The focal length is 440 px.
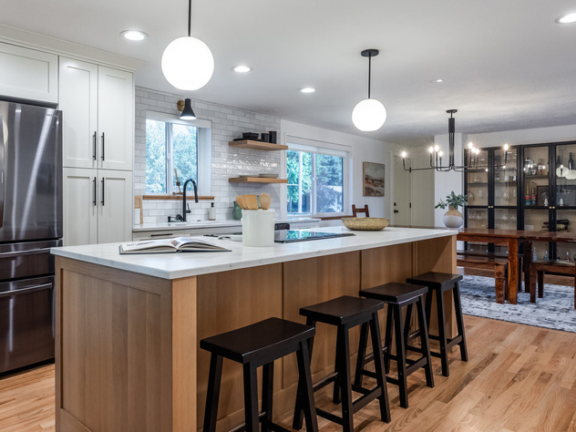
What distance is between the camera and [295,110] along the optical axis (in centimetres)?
579

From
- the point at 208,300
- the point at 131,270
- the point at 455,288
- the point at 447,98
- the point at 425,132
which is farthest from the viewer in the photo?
the point at 425,132

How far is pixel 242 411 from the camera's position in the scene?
2154 mm

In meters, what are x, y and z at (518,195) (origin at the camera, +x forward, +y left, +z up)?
(7.64, -3.62, 0.35)

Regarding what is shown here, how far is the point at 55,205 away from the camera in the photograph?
292cm

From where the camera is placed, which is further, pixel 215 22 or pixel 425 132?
pixel 425 132

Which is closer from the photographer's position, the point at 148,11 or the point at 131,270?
the point at 131,270

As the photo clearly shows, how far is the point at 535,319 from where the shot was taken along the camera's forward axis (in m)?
4.55

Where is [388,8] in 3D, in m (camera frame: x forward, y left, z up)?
(2.76, -0.60, 1.27)

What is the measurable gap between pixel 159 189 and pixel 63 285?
2913mm

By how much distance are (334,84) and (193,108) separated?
1.61 m

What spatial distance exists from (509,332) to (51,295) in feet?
12.2

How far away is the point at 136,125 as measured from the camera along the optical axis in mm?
4332

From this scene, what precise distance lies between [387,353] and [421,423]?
1.96ft

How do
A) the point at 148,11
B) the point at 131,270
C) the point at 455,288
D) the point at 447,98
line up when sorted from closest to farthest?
1. the point at 131,270
2. the point at 148,11
3. the point at 455,288
4. the point at 447,98

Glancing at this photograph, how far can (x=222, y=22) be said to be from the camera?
2.84 m

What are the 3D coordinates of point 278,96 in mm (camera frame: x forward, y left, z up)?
(4940, 131, 1353)

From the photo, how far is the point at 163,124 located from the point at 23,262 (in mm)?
2481

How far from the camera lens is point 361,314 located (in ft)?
7.03

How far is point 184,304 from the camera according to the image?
145 cm

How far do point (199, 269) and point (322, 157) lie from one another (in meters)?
6.29

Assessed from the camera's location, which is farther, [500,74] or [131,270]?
[500,74]

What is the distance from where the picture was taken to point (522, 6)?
2.81 m
